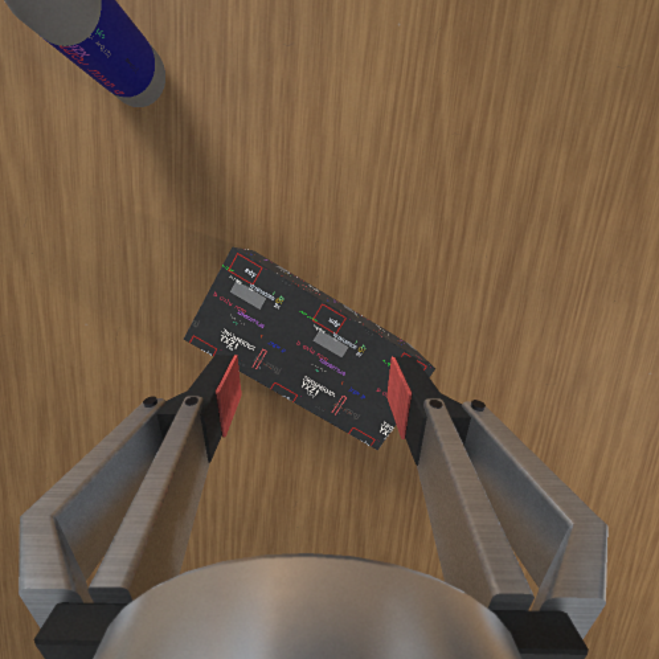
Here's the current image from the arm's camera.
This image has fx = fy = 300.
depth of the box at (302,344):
202 millimetres
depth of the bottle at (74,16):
142 millimetres
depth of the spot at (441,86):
224 millimetres
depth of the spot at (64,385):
271 millimetres
